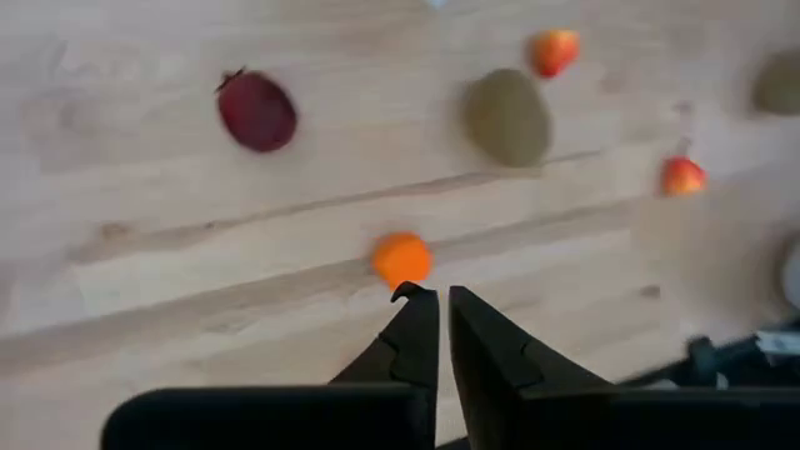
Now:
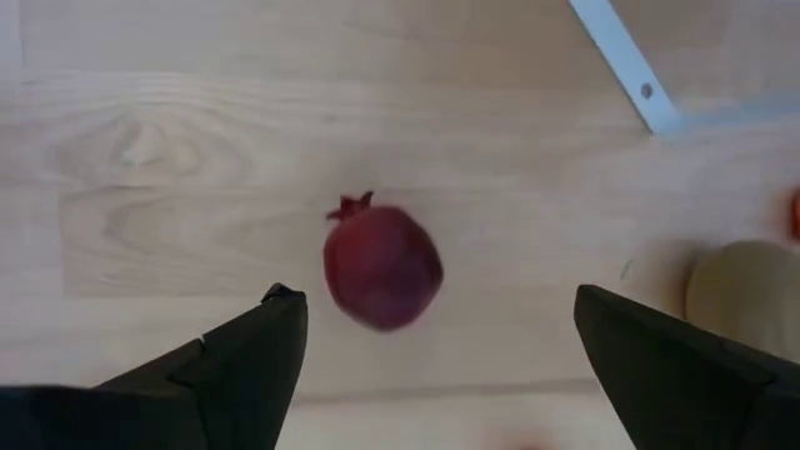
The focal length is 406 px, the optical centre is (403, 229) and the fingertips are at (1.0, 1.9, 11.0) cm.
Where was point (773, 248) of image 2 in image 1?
[513, 72]
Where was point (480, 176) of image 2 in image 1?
[321, 51]
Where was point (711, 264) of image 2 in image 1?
[478, 84]
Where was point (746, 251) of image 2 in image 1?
[498, 76]
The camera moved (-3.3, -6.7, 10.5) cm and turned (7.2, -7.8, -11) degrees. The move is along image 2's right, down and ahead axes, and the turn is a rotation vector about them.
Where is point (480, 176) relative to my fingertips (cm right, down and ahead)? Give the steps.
Same point in image 1: (321, 51)
Lens distortion: small
With the camera's turn undone = (321, 51) rotated by (-7.2, 7.8, 11) degrees = (408, 104)
Disparity in x = 408 − 480 = -72 px
Pixels from centre = 408 − 403 = 5 px
Depth = (focal length × move right − pixels from centre × move ahead) ÷ disparity = (406 × (-3.3) − 5 × 10.5) ÷ (-72) = (-1339.8 − 52.5) ÷ (-72) = -1392.3 ÷ (-72) = 19.3 cm
Right of the camera = (x − centre x) × depth ÷ focal length = (480 − 403) × 19.3 ÷ 406 = 3.7 cm
Down from the camera = (y − centre y) × depth ÷ focal length = (176 − 229) × 19.3 ÷ 406 = -2.5 cm
Offset = (right, down, depth) − fingertips = (3.7, -2.5, 19.3) − (1.0, 1.9, 11.0) = (2.7, -4.4, 8.3) cm
Is that point where the fingertips would close? no
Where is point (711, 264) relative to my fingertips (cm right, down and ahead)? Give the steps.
Same point in image 1: (478, 84)
Lens distortion: small
With the camera's turn undone = (478, 84) rotated by (-7.2, 7.8, 11) degrees = (555, 157)
Disparity in x = 555 − 711 = -156 px
Pixels from centre = 555 − 403 = 152 px
Depth = (focal length × move right − pixels from centre × move ahead) ÷ disparity = (406 × (-3.3) − 152 × 10.5) ÷ (-156) = (-1339.8 − 1596) ÷ (-156) = -2935.8 ÷ (-156) = 18.8 cm
Right of the camera ≈ 14.5 cm
Down from the camera ≈ 1.7 cm
Offset = (right, down, depth) − fingertips = (14.5, 1.7, 18.8) − (1.0, 1.9, 11.0) = (13.5, -0.2, 7.8) cm
Is that point where the fingertips would close? no
